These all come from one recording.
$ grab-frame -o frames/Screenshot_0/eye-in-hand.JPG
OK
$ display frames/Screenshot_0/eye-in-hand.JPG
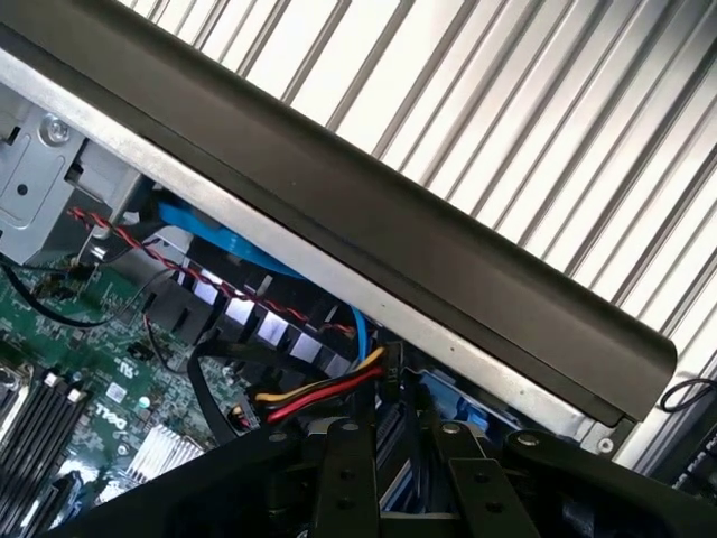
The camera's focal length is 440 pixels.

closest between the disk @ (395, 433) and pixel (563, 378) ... pixel (563, 378)
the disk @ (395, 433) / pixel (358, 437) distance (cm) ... 8
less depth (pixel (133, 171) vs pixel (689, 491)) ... pixel (133, 171)
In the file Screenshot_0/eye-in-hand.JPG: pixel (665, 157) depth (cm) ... 31
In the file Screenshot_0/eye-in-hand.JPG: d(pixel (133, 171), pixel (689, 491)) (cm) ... 37
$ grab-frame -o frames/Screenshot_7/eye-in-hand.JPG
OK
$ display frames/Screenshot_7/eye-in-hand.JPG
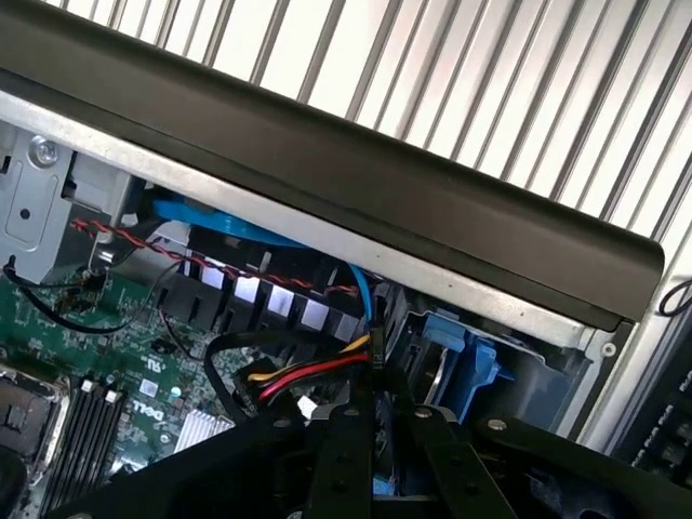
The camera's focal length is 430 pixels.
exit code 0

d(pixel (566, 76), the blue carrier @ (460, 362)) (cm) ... 23
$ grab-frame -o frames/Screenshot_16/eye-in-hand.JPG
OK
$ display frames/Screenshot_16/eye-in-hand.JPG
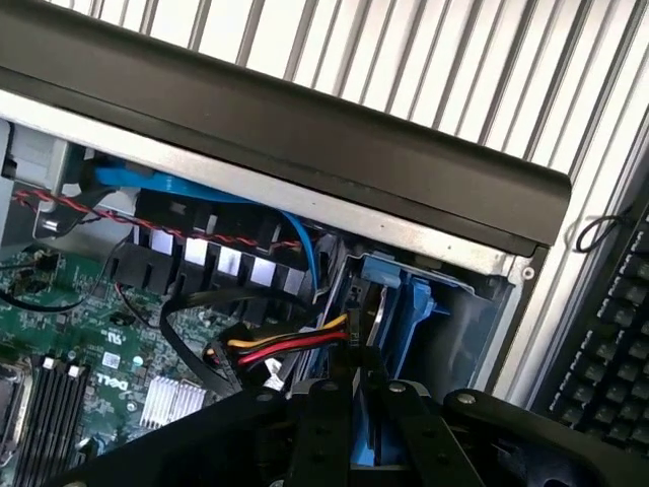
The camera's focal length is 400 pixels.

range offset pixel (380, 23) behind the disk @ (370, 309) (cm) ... 13
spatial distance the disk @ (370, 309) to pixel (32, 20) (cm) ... 18
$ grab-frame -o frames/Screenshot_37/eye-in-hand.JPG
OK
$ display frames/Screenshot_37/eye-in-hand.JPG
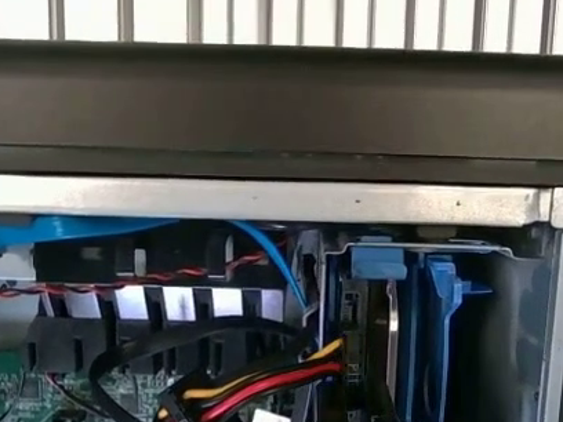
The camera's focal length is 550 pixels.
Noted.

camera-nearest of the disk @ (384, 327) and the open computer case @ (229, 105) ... open computer case
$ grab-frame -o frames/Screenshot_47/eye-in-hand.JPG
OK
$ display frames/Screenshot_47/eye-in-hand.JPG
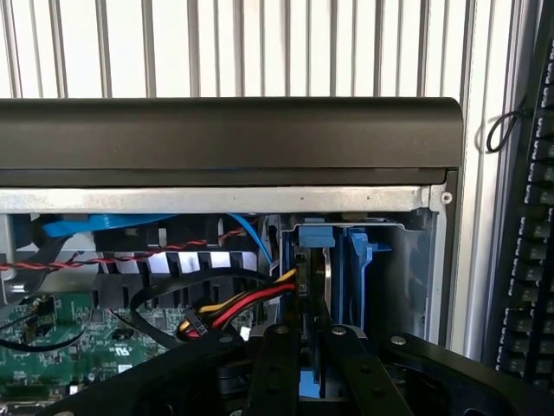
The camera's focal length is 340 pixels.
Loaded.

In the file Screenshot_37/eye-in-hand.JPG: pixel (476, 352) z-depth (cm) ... 21
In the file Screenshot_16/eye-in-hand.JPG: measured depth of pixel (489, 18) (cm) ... 31
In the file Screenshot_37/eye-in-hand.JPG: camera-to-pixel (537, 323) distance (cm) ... 17
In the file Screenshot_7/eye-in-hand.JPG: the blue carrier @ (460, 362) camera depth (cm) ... 22
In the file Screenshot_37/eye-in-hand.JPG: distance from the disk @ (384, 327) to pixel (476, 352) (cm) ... 6
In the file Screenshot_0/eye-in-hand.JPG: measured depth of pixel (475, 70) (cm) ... 32
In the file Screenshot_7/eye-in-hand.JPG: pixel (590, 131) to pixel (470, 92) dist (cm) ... 9
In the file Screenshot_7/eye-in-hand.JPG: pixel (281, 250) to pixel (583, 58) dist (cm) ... 26
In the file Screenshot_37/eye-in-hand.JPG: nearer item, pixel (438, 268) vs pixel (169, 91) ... pixel (169, 91)
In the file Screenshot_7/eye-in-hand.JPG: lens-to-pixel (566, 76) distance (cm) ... 31
